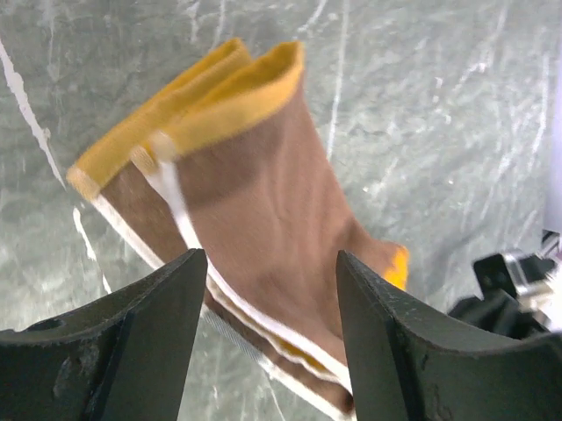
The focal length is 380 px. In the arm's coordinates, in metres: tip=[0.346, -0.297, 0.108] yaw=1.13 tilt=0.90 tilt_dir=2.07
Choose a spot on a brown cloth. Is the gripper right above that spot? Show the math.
Brown cloth: pixel (227, 189)
Going straight down, the gripper lands at: (193, 221)
Gap right in the picture ≈ 0.020 m
Gap up in the picture ≈ 0.017 m
Picture right, in the arm's axes = (cos(yaw), sin(yaw)) = (cos(1.13), sin(1.13)) = (0.427, 0.904)
Picture up, in the arm's axes = (-sin(yaw), cos(yaw)) = (-0.904, 0.427)
Move = gap right × picture right + gap up × picture up = 0.020 × (0.427, 0.904) + 0.017 × (-0.904, 0.427) = (-0.007, 0.025) m
Target = tip + move = (0.346, -0.297) + (-0.007, 0.025) = (0.339, -0.272) m
Distance to move = √((-0.007)² + 0.025²) = 0.026 m
Lined up (within 0.02 m)? 0.026 ≥ 0.02, so no
